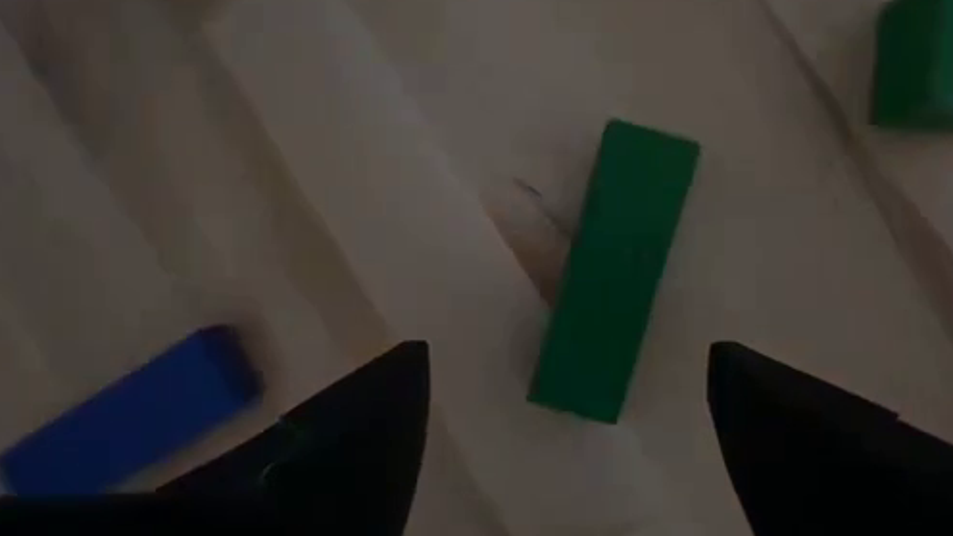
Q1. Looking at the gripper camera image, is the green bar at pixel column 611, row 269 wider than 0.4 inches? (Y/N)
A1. Y

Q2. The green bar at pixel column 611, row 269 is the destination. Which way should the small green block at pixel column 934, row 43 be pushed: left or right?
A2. Left

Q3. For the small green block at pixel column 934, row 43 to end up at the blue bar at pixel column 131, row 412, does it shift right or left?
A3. Left

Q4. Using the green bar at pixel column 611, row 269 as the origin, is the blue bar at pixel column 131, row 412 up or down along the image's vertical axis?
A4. Down

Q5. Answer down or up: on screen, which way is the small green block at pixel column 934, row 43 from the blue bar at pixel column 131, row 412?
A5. Up

